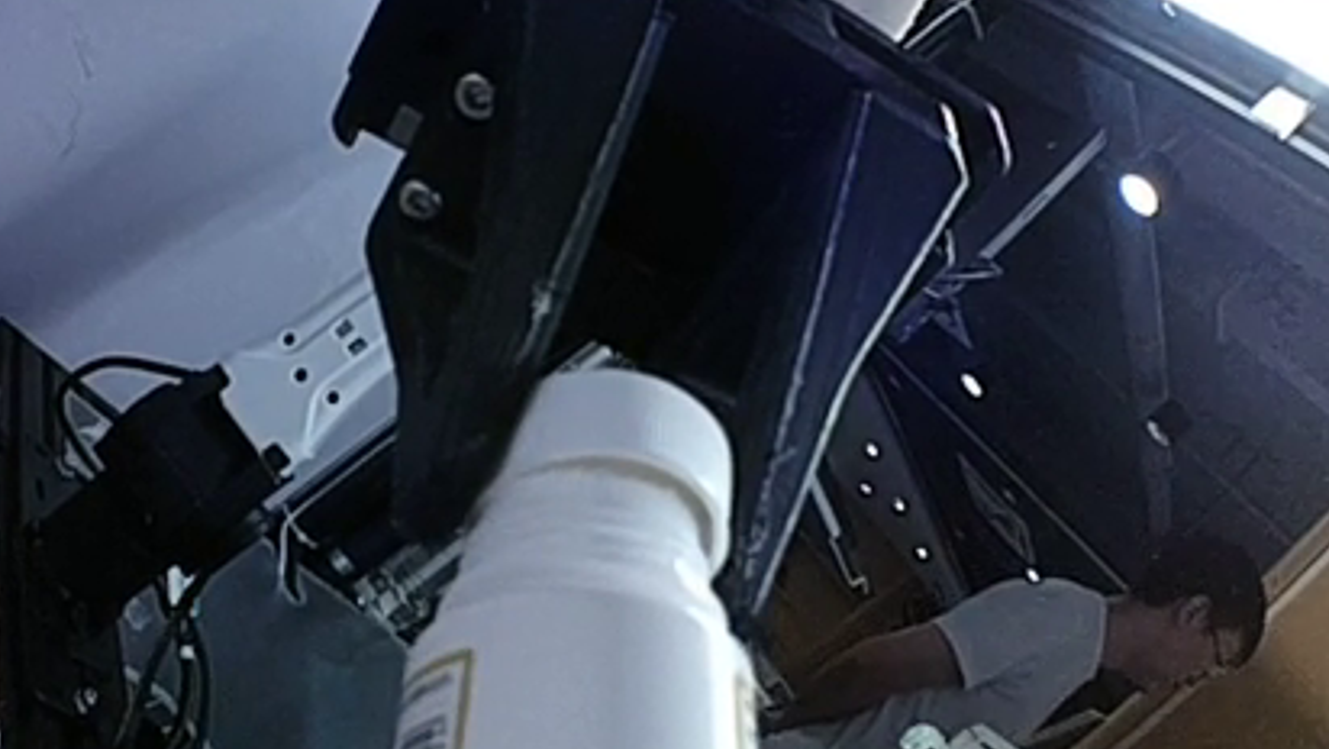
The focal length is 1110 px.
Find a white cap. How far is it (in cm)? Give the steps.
Pixel: (608, 411)
Edges: (527, 410), (731, 490)
Size in pixels = sqrt((731 - 527)^2 + (490 - 410)^2) = 219 px
Actual size: about 2.2 cm
Depth = focal length * actual size / size in pixels = 1110 * 2.2 / 219 = 11.2 cm
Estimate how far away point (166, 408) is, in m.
0.49
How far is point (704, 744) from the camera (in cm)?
8.6
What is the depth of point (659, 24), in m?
0.14
